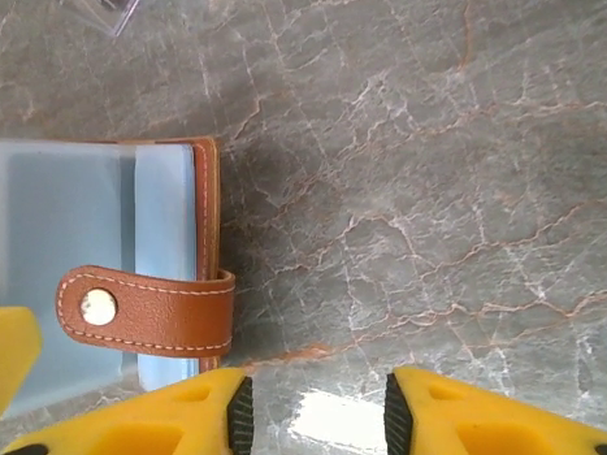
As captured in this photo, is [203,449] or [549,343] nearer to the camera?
[203,449]

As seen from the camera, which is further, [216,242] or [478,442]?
[216,242]

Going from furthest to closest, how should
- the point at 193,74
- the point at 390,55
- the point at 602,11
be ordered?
the point at 193,74 → the point at 390,55 → the point at 602,11

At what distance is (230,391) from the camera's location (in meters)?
0.081

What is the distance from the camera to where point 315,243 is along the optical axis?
0.609ft

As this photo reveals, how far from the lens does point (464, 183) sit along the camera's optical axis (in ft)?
0.517

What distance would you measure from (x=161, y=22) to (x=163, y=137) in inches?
1.91

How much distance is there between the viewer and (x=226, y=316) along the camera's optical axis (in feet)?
0.482

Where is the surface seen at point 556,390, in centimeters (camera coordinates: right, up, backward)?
(7.5, -4.8, -15.0)

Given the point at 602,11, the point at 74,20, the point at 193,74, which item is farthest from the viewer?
the point at 74,20

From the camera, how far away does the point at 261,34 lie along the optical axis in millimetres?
189

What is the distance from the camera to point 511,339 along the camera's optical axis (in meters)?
0.155

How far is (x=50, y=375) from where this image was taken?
16.2 cm

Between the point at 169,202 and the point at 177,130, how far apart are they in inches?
2.57

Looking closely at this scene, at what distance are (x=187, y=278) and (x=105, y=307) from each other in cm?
2.8

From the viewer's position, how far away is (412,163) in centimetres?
16.5

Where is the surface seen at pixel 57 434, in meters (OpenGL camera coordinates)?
(-0.032, -0.027, -0.068)

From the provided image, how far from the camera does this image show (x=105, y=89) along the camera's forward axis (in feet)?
0.761

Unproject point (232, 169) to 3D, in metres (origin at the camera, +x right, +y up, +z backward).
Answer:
(-0.028, 0.023, -0.201)

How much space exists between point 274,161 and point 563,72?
0.101 meters

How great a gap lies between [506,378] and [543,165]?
0.066m

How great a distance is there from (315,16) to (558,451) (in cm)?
15.7

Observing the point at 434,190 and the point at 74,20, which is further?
the point at 74,20
